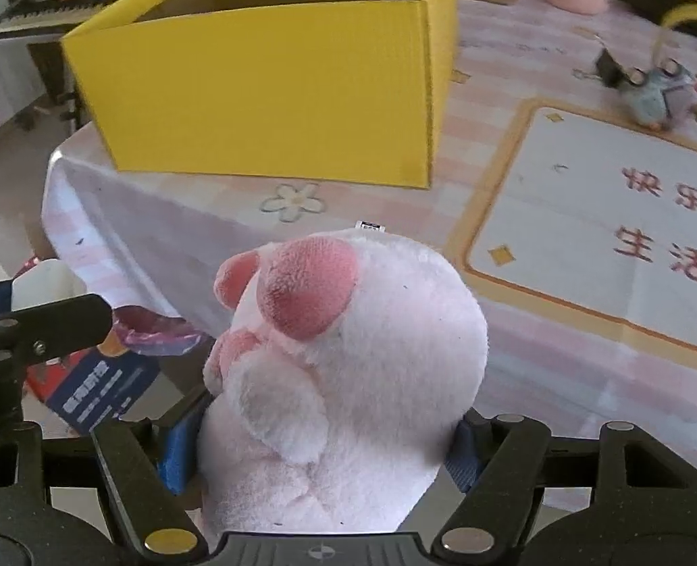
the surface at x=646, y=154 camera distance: 30.3 cm
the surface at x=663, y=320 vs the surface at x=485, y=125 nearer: The surface at x=663, y=320
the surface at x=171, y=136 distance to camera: 30.9 cm
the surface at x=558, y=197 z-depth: 28.1 cm
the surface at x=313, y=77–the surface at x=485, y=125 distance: 14.3 cm
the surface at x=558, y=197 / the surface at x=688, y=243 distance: 8.6 cm
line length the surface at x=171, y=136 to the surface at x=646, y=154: 32.6 cm
